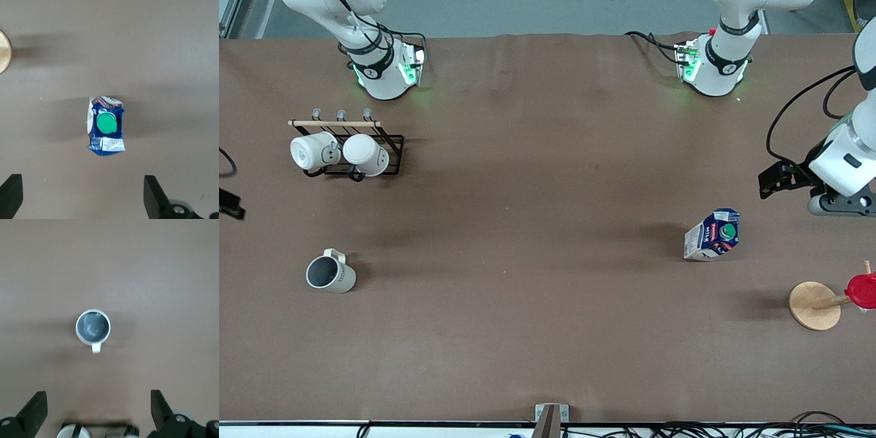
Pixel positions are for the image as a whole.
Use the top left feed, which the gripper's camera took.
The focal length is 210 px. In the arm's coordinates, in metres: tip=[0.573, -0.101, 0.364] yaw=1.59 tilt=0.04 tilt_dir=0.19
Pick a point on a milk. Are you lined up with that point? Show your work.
Milk: pixel (106, 123)
Going straight down, the gripper lands at: (89, 131)
Offset right in the picture ≈ 0.028 m
Offset up in the picture ≈ 0.018 m
Picture right, in the arm's axes = (cos(yaw), sin(yaw)) = (cos(1.59), sin(1.59)) = (-0.019, 1.000)
Picture up, in the arm's axes = (-sin(yaw), cos(yaw)) = (-1.000, -0.019)
Move = offset right * picture right + offset up * picture up = 0.028 * (-0.019, 1.000) + 0.018 * (-1.000, -0.019) = (-0.019, 0.028) m
New position = tip + move = (0.573, -0.101) + (-0.019, 0.028) = (0.554, -0.073) m
Length of the move = sqrt((-0.019)^2 + 0.028^2) = 0.034 m
Lined up (within 0.02 m)? 0.034 >= 0.02, so no
